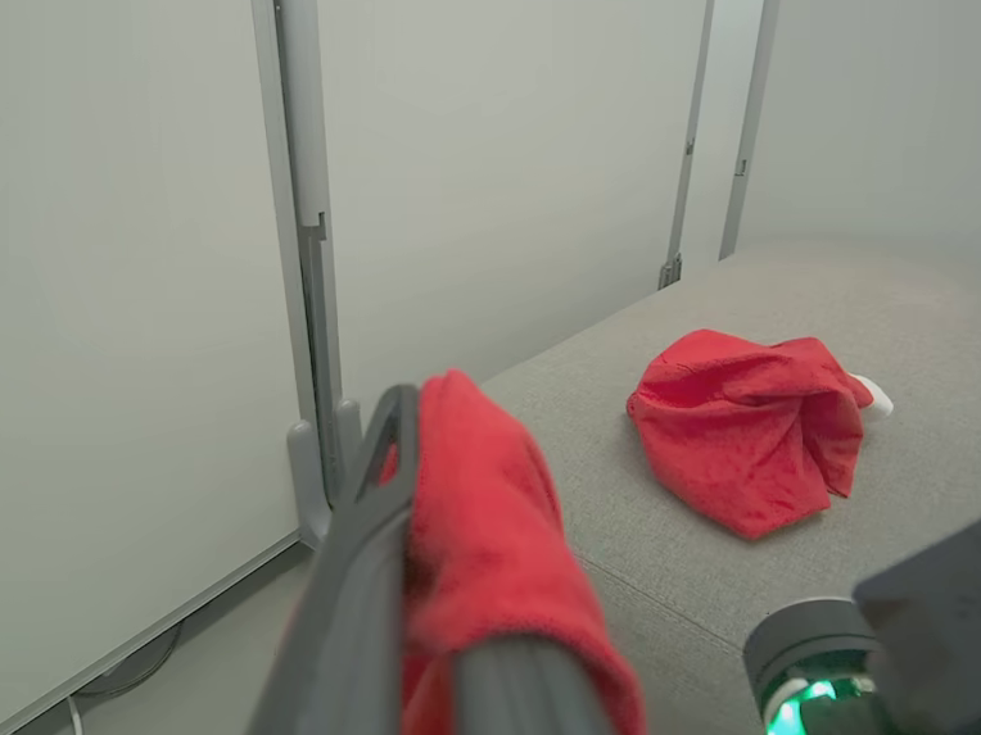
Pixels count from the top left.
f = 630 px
### Give me the depth of the cloth @ x=745, y=418.
44.4 centimetres

### I need the width of the cloth @ x=745, y=418.
15.8 centimetres

